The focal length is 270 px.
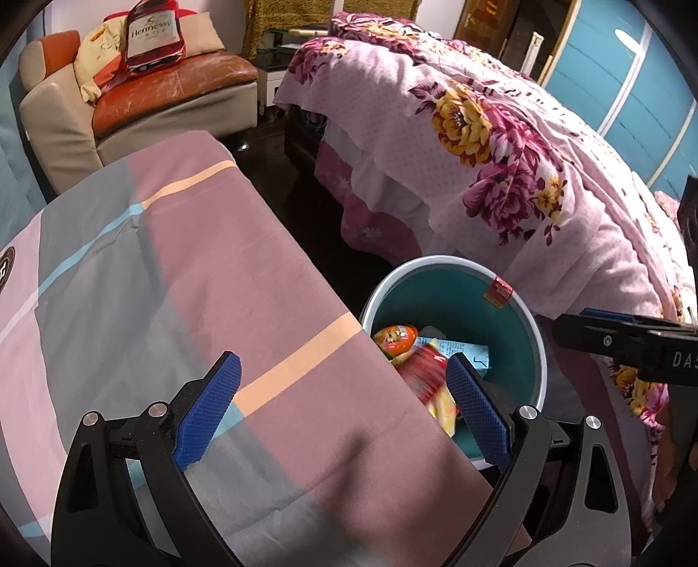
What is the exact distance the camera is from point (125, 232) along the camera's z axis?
0.18m

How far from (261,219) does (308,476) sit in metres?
0.19

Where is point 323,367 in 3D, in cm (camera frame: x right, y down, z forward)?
(-1.1, 5.1, 16.1)

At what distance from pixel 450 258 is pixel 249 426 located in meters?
0.27

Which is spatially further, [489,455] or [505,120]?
[505,120]

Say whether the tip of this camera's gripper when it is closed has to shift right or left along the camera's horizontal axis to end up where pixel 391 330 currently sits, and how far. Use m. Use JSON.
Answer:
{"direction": "right", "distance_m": 0.064}

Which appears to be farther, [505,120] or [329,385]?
[505,120]

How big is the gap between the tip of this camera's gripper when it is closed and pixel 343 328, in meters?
0.05

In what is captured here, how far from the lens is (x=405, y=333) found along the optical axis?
13.06 inches

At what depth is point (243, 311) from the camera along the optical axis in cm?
17.0

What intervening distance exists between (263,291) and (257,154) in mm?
1114

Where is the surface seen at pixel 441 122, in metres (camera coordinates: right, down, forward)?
(0.145, -0.235, 0.319)

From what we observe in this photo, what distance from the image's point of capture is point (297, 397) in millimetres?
148

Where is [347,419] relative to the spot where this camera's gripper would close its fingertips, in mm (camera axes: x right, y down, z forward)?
(4, 46, 16)

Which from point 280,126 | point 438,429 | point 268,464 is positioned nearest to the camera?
point 268,464

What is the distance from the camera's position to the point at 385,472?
132 millimetres

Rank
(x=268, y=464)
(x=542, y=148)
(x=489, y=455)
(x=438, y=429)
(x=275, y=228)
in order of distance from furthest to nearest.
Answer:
(x=542, y=148), (x=275, y=228), (x=438, y=429), (x=268, y=464), (x=489, y=455)

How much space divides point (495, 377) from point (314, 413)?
0.970ft

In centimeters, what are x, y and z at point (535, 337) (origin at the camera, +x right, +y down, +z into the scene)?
(23.6, 6.5, 25.9)

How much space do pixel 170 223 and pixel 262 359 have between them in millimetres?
146

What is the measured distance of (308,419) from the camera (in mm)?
143

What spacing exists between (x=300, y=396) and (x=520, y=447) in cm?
12.4

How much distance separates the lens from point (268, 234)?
20.5 centimetres

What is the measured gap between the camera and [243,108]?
820mm

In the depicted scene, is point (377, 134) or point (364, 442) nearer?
point (364, 442)

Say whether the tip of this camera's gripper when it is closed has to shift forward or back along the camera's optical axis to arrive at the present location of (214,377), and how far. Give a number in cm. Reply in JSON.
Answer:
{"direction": "back", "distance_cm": 4.1}

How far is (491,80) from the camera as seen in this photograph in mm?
361
